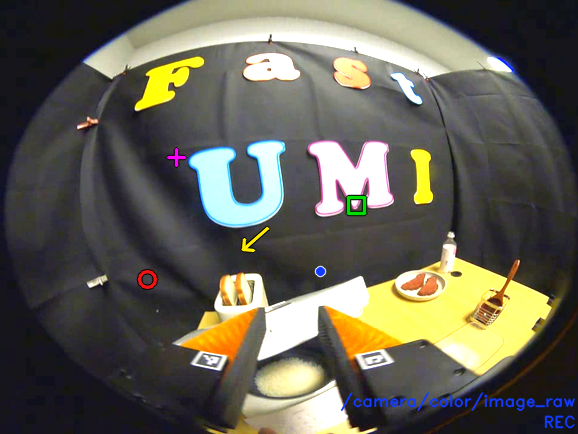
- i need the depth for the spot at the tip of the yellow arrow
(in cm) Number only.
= 65.6
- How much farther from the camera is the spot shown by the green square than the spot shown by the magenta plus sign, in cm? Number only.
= 15.6
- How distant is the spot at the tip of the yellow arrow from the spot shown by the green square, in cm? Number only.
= 46.3
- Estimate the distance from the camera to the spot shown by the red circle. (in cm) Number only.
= 56.2
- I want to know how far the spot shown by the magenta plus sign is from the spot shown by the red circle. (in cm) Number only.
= 53.4
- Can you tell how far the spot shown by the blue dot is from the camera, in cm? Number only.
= 71.6
